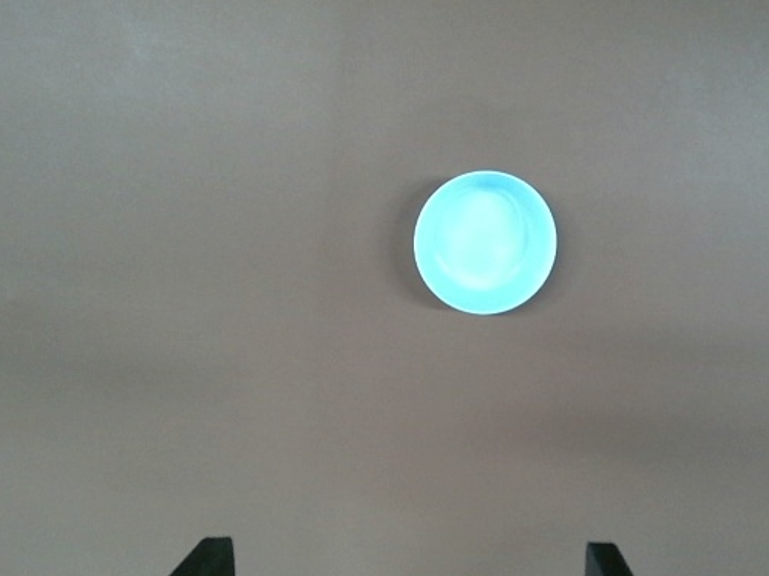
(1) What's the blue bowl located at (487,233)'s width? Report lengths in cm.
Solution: 12.0
